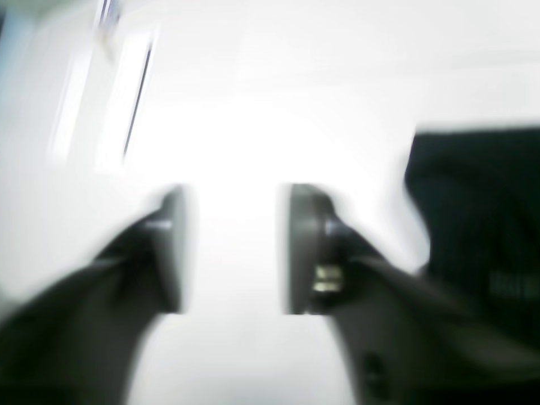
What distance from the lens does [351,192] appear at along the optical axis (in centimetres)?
24.7

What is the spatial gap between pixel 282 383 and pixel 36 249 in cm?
57.7

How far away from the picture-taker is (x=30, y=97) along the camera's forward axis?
683 mm

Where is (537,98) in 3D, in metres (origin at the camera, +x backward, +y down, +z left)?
(-0.196, -0.062, -0.159)

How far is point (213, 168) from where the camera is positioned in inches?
13.02

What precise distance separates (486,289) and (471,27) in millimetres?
172

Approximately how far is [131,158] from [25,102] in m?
0.53

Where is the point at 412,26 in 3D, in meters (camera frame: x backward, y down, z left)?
(-0.239, -0.132, -0.106)

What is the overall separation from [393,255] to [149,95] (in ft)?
1.21

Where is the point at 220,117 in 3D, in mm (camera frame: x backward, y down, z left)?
(-334, -94, 55)

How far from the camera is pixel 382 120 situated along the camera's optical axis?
0.24 metres

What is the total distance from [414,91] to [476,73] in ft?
0.12

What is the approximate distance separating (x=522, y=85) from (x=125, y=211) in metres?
0.42

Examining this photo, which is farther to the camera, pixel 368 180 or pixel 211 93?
pixel 211 93

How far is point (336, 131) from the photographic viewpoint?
0.854 feet

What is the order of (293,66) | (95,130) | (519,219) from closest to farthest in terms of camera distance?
(519,219) < (293,66) < (95,130)

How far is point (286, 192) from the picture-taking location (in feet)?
0.91

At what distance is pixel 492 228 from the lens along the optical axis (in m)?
0.19

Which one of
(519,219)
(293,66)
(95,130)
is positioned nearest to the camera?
(519,219)

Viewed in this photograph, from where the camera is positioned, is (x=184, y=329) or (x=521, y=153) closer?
(x=521, y=153)

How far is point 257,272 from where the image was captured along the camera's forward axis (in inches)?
11.04

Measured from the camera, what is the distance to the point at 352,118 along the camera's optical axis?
255 mm
